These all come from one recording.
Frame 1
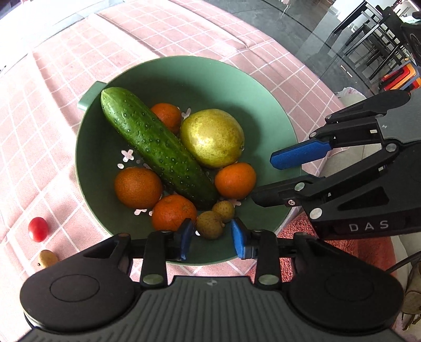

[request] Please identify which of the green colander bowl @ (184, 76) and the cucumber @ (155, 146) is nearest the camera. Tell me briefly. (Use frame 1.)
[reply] Looks like the cucumber.
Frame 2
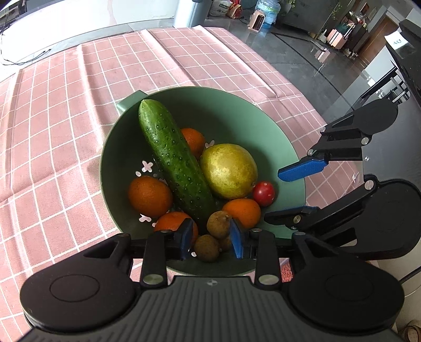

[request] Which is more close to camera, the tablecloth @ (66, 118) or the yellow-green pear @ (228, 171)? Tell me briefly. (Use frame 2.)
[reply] The yellow-green pear, by the look of it.
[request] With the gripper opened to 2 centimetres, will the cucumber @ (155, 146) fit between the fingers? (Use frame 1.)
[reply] no
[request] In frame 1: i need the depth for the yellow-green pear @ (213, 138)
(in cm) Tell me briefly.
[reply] Around 18.1 centimetres.
